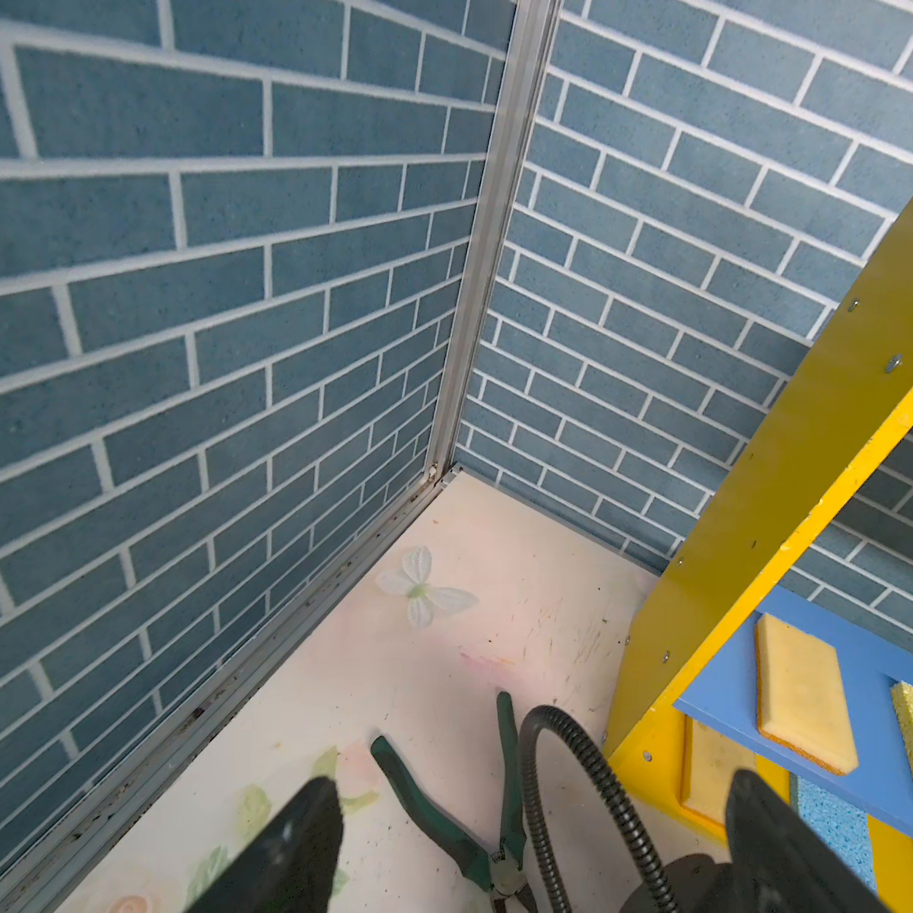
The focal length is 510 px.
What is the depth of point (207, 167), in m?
0.28
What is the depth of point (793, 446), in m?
0.37
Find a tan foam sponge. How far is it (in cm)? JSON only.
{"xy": [803, 695], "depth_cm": 42.1}
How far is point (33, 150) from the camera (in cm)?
20.8
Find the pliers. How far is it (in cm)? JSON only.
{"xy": [494, 870], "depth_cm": 40.2}
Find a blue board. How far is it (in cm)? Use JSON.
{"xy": [722, 695], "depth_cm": 42.2}
